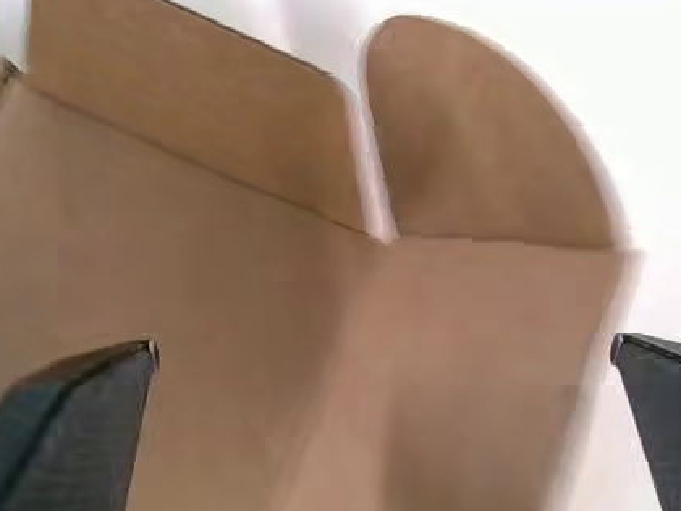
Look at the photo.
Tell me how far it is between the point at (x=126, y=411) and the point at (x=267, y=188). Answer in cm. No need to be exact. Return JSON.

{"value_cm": 10}

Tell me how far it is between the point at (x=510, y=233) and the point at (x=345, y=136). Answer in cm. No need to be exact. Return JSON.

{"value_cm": 5}

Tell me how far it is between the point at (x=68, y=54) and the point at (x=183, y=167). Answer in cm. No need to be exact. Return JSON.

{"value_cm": 4}

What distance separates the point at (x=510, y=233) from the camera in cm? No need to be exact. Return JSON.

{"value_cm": 16}

